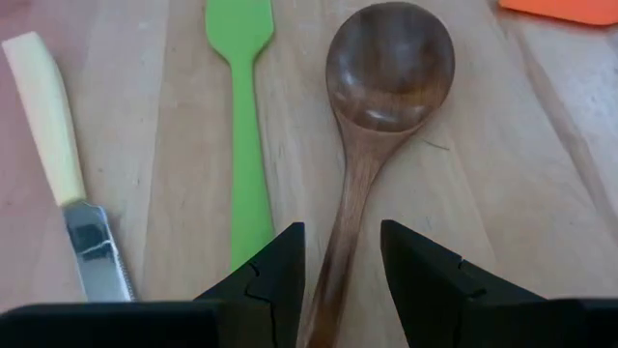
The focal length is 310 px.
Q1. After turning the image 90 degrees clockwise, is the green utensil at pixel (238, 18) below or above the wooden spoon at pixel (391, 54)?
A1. above

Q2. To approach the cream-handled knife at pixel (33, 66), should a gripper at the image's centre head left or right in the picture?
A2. left

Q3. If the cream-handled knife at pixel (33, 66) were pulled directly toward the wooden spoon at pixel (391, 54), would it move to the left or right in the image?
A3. right

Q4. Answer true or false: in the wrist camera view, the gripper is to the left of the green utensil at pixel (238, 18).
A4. false

